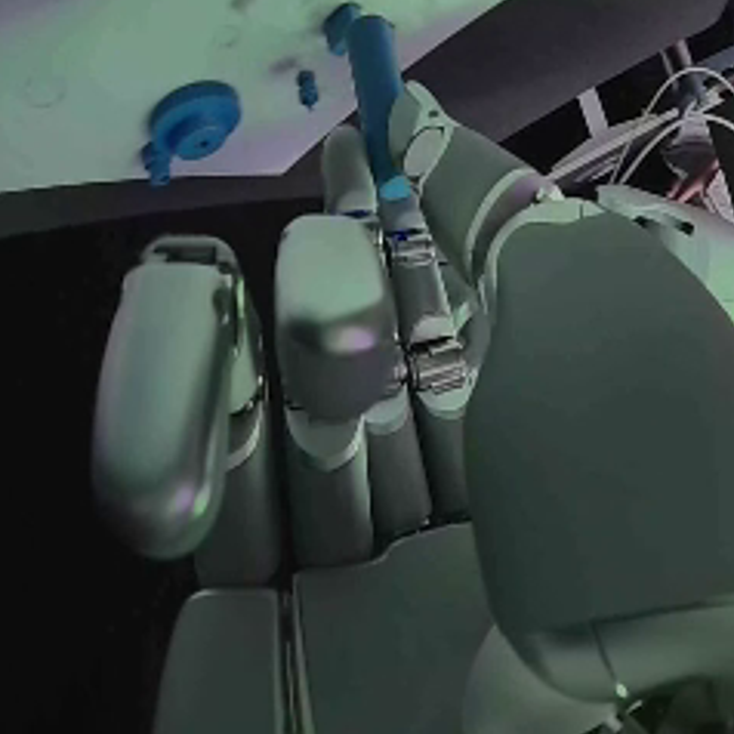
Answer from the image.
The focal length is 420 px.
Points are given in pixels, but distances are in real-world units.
- point-to-point distance the point at column 636, row 10–the point at column 673, row 229: 0.249 m.
- measured depth of the point at column 174, row 84: 0.219 m.
- nearer the camera, the point at column 223, row 180 or the point at column 590, row 158: The point at column 223, row 180.
